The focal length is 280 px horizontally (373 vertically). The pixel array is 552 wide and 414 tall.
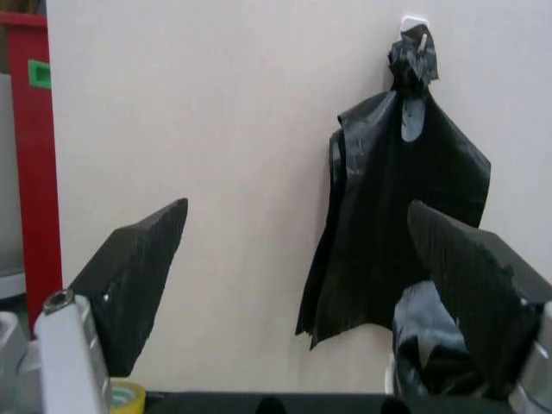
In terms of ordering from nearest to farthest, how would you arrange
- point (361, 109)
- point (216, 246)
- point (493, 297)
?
point (493, 297) < point (361, 109) < point (216, 246)

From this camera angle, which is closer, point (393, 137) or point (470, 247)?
point (470, 247)

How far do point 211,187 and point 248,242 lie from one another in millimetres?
105

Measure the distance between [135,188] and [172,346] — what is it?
25.1cm

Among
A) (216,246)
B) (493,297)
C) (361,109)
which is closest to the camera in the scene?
(493,297)

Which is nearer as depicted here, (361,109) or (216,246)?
(361,109)

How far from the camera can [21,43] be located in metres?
0.563

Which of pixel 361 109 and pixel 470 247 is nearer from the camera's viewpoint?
pixel 470 247

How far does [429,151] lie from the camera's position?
19.20 inches

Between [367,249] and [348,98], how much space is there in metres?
0.206

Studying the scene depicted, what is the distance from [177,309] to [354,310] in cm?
34.6

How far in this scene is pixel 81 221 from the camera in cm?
50.2

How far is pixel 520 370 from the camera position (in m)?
0.077

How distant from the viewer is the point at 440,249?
0.344ft

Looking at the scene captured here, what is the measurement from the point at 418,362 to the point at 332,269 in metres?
0.184

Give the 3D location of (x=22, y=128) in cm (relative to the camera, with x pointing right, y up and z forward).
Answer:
(-54.9, 12.9, 59.5)

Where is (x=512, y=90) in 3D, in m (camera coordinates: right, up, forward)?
(0.443, 0.165, 0.522)

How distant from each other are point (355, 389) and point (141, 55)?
2.146 ft

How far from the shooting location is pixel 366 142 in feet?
1.425

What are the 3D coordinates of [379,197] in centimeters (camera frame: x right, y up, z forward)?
(18.0, 1.4, 48.5)

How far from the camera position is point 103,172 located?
1.602 ft

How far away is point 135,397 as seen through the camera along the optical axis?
1.741 ft

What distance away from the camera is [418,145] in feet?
1.596
